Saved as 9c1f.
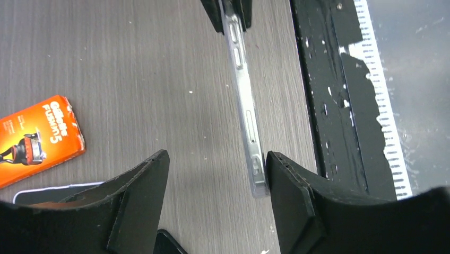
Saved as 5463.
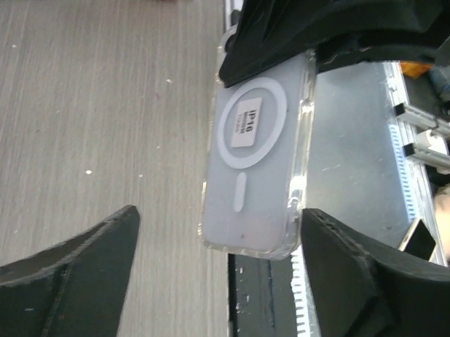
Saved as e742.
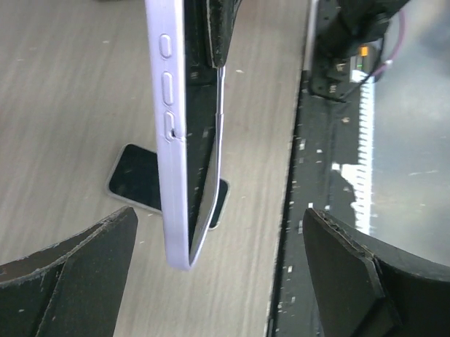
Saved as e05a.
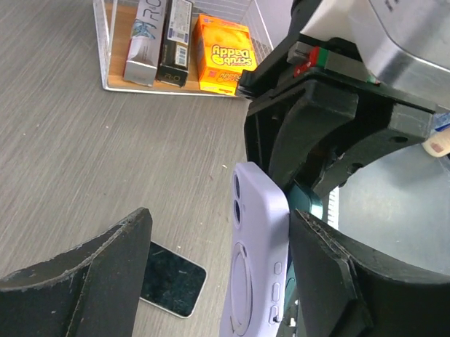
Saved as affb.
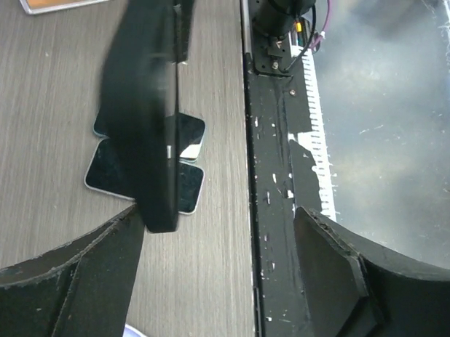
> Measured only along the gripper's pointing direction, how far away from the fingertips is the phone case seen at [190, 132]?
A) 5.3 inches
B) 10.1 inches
B) 10.1 inches
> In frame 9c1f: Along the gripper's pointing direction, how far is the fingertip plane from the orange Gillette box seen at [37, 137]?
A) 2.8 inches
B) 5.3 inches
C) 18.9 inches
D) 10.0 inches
B) 5.3 inches
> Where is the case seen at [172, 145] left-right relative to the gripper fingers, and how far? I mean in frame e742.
Left 0.7 inches.
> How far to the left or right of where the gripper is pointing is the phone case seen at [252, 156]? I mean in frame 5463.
Right 0.6 inches.
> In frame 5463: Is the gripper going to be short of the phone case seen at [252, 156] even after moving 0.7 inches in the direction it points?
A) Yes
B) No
A) Yes
